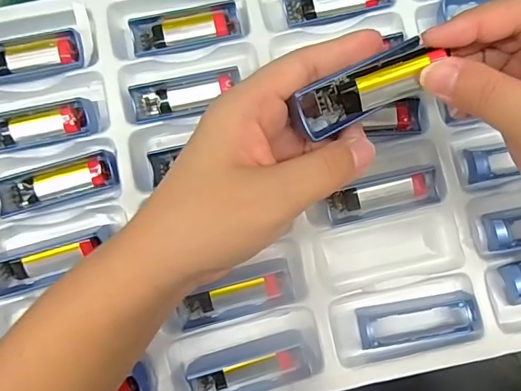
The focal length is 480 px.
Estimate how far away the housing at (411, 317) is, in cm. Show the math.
Edge pixels: (359, 330), (477, 311)
Real span ≈ 8.2 cm
Apparent span = √((477 - 359)² + (330 - 311)²) = 120 px
Depth = focal length × real span / apparent span = 480 × 8.2 / 120 = 32.8 cm
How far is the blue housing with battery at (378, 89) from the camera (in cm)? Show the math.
Edge pixels: (291, 125), (444, 49)
Real span ≈ 8.3 cm
Apparent span = √((444 - 291)² + (125 - 49)²) = 171 px
Depth = focal length × real span / apparent span = 480 × 8.3 / 171 = 23.3 cm
